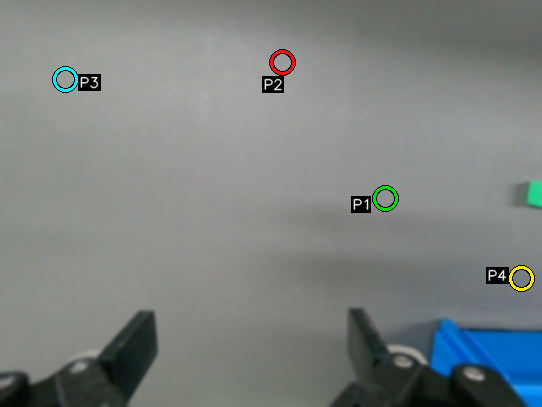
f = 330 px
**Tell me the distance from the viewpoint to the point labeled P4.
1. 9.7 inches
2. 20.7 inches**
2. 20.7 inches

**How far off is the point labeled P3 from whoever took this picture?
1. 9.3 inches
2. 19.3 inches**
2. 19.3 inches

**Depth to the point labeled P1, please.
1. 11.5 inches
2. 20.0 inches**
2. 20.0 inches

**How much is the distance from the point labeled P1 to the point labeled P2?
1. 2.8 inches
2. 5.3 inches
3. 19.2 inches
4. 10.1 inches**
4. 10.1 inches

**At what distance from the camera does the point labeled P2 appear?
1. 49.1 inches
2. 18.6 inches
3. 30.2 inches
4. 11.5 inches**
2. 18.6 inches

